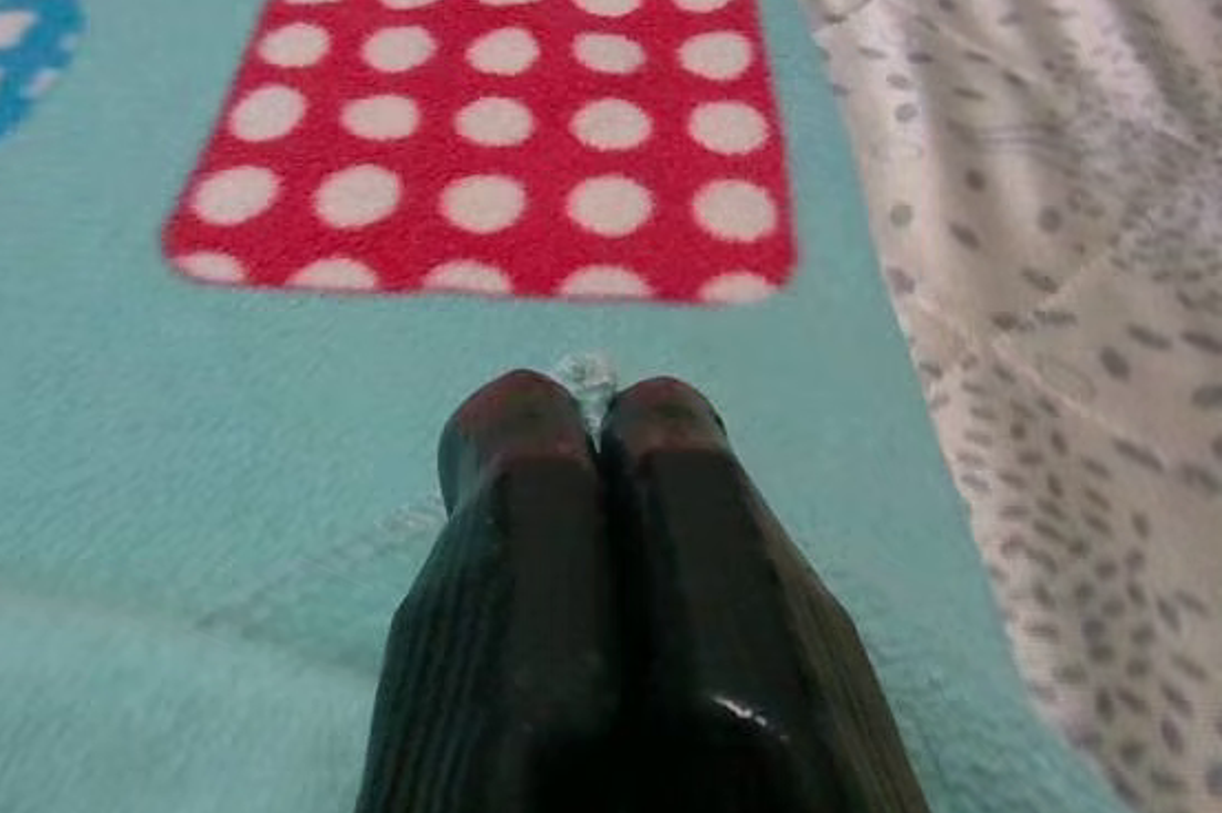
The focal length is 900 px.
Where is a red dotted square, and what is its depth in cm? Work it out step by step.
Position in the image: (467, 118)
Opposite edges: (219, 120), (778, 120)
Size in the image = 778 - 219 = 559 px
Real size ≈ 13.4 cm
Distance from the camera = focal length * real size / size in the image = 900 * 13.4 / 559 = 21.6 cm
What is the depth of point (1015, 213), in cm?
20.1
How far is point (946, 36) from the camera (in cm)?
24.8
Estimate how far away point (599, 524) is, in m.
0.070
